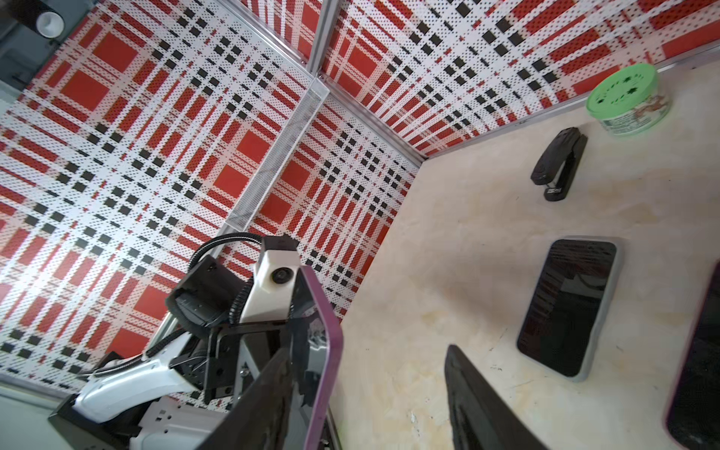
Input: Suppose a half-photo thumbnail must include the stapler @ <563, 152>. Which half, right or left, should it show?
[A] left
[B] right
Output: B
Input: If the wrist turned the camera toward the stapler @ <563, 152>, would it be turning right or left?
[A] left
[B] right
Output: B
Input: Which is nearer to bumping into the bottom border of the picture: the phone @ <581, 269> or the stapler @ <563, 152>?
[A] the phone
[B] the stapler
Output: A
